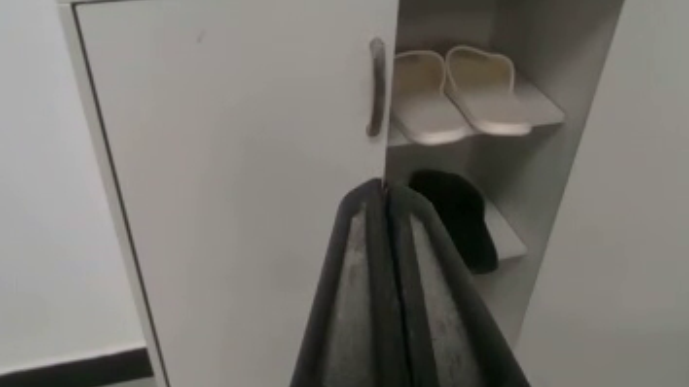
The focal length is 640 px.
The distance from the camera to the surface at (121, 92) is 49 cm.
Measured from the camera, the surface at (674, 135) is 65 cm away.
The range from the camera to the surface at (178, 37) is 48 cm.
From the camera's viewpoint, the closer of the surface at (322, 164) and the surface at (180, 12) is the surface at (180, 12).
